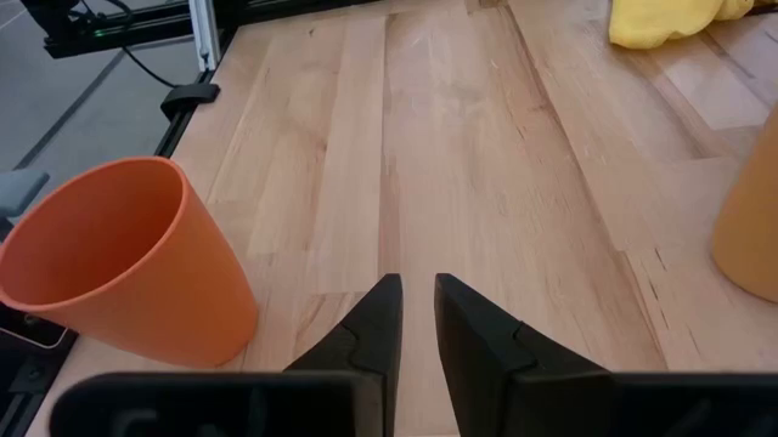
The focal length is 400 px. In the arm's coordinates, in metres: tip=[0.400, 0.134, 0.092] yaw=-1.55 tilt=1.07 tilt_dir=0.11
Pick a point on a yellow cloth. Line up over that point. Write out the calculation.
Yellow cloth: pixel (649, 22)
Where the gripper would land: (445, 401)
Error right in the image ≈ 0.203 m
Error up in the image ≈ 0.289 m
Image right, in the arm's axes = (cos(yaw), sin(yaw)) = (cos(-1.55), sin(-1.55)) = (0.021, -1.000)
Image up, in the arm's axes = (-sin(yaw), cos(yaw)) = (1.000, 0.021)
Move = error right × image right + error up × image up = 0.203 × (0.021, -1.000) + 0.289 × (1.000, 0.021) = (0.293, -0.197) m
Goal = tip + move = (0.400, 0.134) + (0.293, -0.197) = (0.693, -0.063) m
Length of the move = √(0.293² + (-0.197)²) = 0.353 m
Lined up before moving (within 0.02 m)? 0.353 ≥ 0.02, so no
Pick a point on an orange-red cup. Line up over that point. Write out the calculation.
Orange-red cup: pixel (90, 242)
Where the gripper would land: (445, 401)
Error right in the image ≈ -0.158 m
Error up in the image ≈ 0.056 m
Image right, in the arm's axes = (cos(yaw), sin(yaw)) = (cos(-1.55), sin(-1.55)) = (0.021, -1.000)
Image up, in the arm's axes = (-sin(yaw), cos(yaw)) = (1.000, 0.021)
Move = error right × image right + error up × image up = -0.158 × (0.021, -1.000) + 0.056 × (1.000, 0.021) = (0.053, 0.159) m
Goal = tip + move = (0.400, 0.134) + (0.053, 0.159) = (0.453, 0.293) m
Length of the move = √(0.053² + 0.159²) = 0.168 m
Lined up before moving (within 0.02 m)? 0.168 ≥ 0.02, so no
